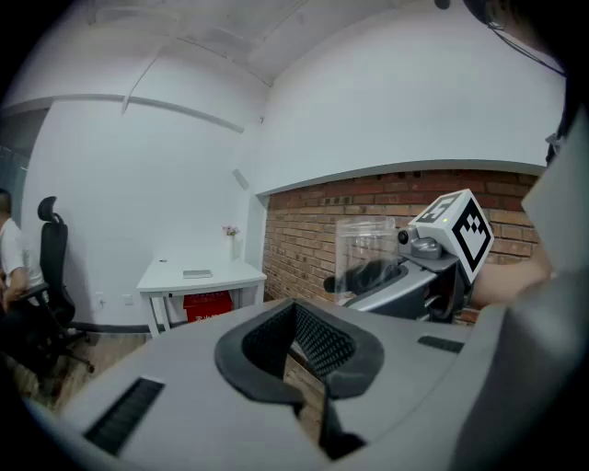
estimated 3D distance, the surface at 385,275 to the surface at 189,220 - 139.9 cm
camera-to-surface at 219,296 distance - 100.2 cm
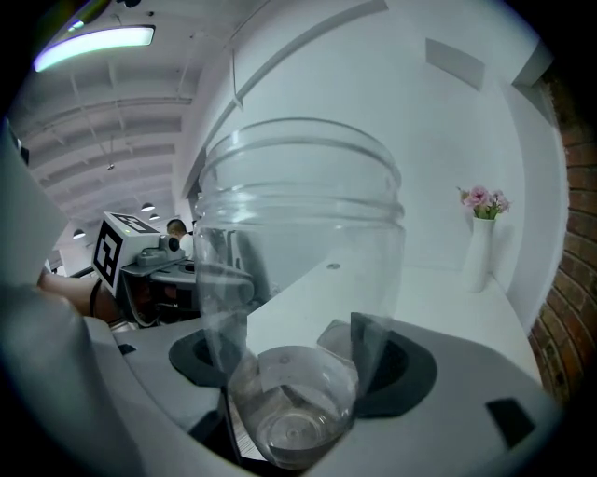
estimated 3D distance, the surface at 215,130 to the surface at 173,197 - 455.3 cm
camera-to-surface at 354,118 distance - 48.0 cm
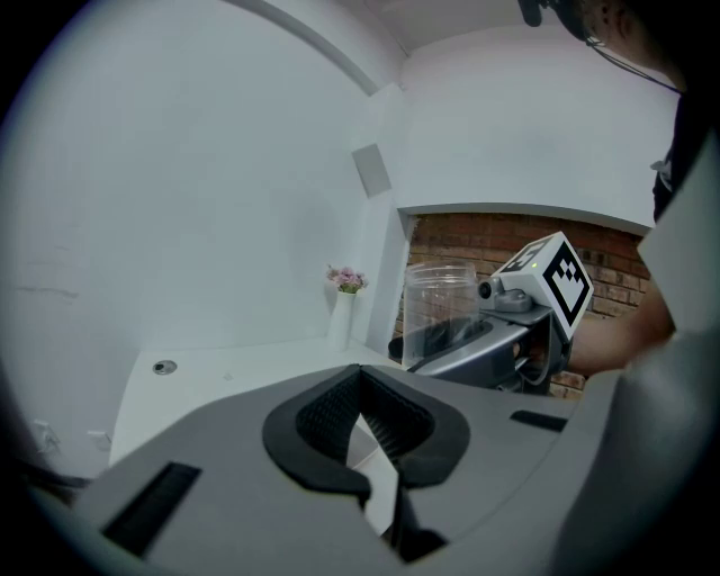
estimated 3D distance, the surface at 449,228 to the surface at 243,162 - 84.6 cm
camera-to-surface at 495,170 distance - 45.6 cm
